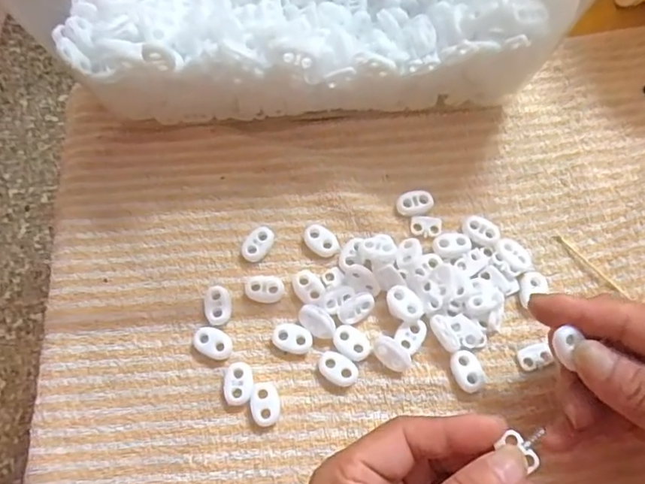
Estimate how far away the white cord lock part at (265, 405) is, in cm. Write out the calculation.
Opposite edges: (264, 382), (264, 427)
True size ≈ 2.4 cm
Size in pixels = 427 - 382 = 45 px
Focal length ≈ 540 px
Distance = focal length · true size / size in pixels = 540 · 2.4 / 45 = 28.8 cm
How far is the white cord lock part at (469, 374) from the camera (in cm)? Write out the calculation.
Opposite edges: (457, 351), (477, 391)
True size ≈ 2.4 cm
Size in pixels = √((477 - 457)² + (391 - 351)²) = 45 px
Distance = focal length · true size / size in pixels = 540 · 2.4 / 45 = 28.8 cm
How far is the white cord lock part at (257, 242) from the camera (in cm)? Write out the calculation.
Opposite edges: (269, 228), (245, 260)
True size ≈ 2.4 cm
Size in pixels = √((269 - 245)² + (260 - 228)²) = 40 px
Distance = focal length · true size / size in pixels = 540 · 2.4 / 40 = 32.4 cm
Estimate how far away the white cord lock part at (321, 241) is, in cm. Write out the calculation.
Opposite edges: (305, 228), (335, 253)
True size ≈ 2.3 cm
Size in pixels = √((335 - 305)² + (253 - 228)²) = 39 px
Distance = focal length · true size / size in pixels = 540 · 2.3 / 39 = 31.8 cm
